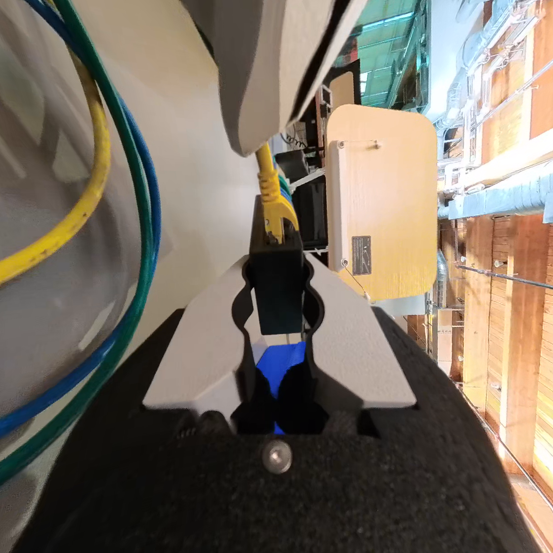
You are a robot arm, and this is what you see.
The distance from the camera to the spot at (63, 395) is 108 millimetres.
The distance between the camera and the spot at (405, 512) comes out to 41 millimetres.
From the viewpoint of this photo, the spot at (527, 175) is 2458 millimetres away.
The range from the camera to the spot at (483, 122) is 4218 millimetres.
